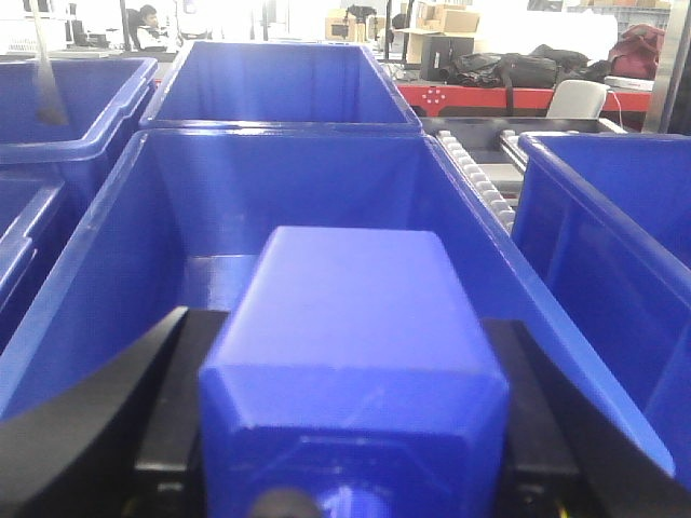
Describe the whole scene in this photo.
A blurry blue, block-like object is close to the camera, with dark shapes on either side of it. Behind it are several large, open blue bins. In the background there are cardboard boxes, bags and a person near a bright wall.
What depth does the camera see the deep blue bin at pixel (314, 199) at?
66.1 centimeters
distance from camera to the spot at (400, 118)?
70.5 centimeters
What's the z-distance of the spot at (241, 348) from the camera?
7.7 centimeters
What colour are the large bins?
The large bins are blue.
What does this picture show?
It shows a blurry blue object close to the camera in front of several large blue bins, in a cluttered indoor workspace.
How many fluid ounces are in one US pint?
There are 16 US fluid ounces in one US pint.
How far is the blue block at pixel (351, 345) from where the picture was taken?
7.7 centimeters
